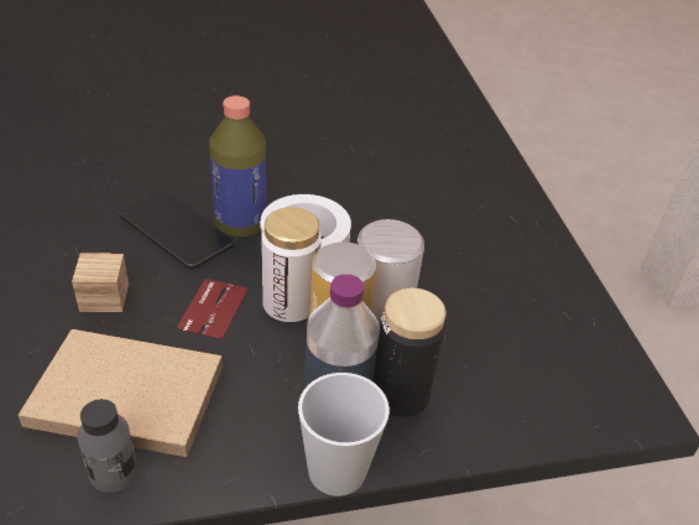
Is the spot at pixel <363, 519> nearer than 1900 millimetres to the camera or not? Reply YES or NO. YES
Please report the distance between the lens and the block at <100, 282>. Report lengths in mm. 848
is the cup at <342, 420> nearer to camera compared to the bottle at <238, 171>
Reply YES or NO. YES
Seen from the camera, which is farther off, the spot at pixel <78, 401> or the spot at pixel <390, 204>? spot at pixel <390, 204>
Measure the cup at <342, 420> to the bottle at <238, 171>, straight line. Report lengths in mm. 346
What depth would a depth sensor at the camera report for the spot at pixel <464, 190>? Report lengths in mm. 1106
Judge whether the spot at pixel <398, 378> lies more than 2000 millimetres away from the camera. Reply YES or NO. NO
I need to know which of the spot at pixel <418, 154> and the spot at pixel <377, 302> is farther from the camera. spot at pixel <418, 154>
